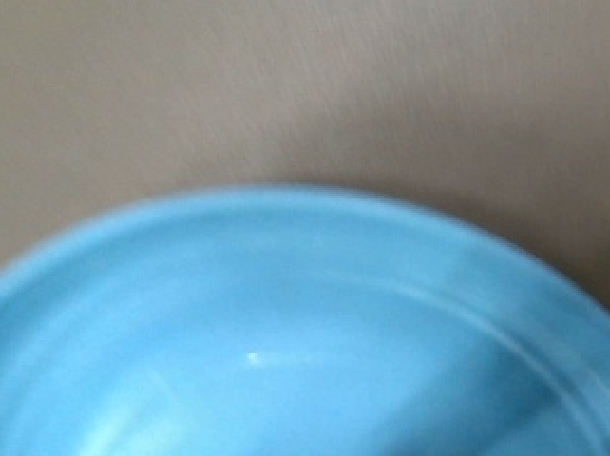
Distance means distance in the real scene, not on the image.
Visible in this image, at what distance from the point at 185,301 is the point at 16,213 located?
4.5 centimetres

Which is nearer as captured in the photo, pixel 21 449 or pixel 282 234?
pixel 282 234

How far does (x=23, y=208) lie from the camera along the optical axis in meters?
0.181

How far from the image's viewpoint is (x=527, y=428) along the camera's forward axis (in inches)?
6.14

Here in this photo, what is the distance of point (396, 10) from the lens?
16.0 cm

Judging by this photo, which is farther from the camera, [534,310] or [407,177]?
[407,177]

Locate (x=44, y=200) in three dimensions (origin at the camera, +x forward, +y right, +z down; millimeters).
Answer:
(179, -58, -6)

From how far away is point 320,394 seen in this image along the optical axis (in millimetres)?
167

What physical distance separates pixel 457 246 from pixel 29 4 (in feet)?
0.348

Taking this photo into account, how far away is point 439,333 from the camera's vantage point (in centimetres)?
15.7

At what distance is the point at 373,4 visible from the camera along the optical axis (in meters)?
0.161

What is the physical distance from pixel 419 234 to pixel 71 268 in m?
0.073

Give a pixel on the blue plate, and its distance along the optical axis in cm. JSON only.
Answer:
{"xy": [151, 407], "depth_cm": 17.5}

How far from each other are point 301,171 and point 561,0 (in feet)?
0.216

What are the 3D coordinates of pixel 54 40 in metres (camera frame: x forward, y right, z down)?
(0.174, -0.053, -0.040)

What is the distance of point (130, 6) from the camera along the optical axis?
0.559ft

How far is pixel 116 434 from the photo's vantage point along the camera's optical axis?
17.8 cm
